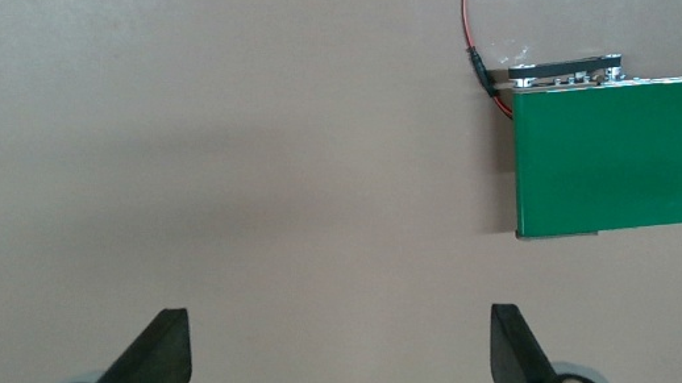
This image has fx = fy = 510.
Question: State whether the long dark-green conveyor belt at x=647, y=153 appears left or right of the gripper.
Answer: right

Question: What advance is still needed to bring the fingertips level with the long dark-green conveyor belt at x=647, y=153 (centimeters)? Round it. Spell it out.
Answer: thirty-four centimetres

